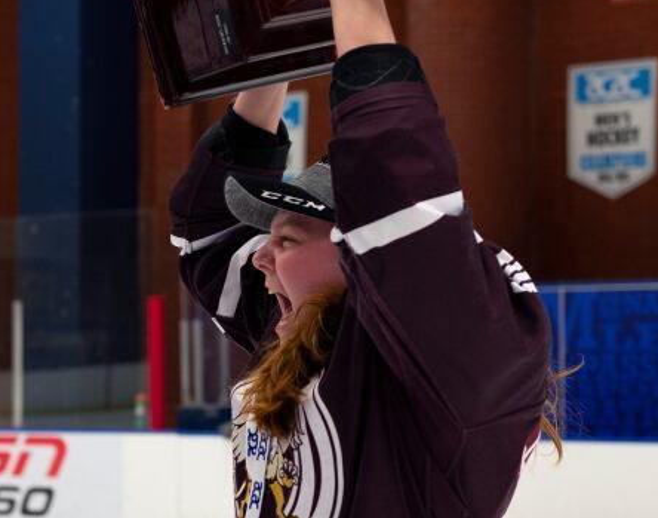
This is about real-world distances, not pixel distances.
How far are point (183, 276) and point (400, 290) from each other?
888 mm

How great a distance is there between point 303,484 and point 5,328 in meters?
8.81

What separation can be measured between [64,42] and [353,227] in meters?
12.2

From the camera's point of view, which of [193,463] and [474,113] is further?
[474,113]

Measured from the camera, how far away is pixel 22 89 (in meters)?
13.3

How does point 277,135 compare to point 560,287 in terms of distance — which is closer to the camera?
point 277,135

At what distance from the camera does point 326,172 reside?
1702 mm

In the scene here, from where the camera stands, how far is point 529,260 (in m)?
12.1

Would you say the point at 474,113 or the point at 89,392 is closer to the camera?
the point at 89,392

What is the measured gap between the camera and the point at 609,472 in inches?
262

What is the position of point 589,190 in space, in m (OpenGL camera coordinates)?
(2.14, 0.56, -11.84)

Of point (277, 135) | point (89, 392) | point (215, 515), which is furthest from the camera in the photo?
point (89, 392)

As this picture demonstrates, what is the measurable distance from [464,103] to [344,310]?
1027 cm

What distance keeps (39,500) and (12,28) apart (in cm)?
786

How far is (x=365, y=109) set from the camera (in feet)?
4.32

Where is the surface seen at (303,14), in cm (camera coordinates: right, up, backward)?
(-3, 27, -156)

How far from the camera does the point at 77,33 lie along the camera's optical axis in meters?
13.1

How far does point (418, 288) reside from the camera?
4.23ft

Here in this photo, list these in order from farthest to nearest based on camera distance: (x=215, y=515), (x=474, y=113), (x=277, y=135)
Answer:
(x=474, y=113)
(x=215, y=515)
(x=277, y=135)

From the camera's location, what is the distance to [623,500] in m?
6.62

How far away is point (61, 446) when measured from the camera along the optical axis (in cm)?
815

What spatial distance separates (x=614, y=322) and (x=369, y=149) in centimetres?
749

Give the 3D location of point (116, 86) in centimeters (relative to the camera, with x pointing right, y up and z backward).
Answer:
(-200, 162, -1344)
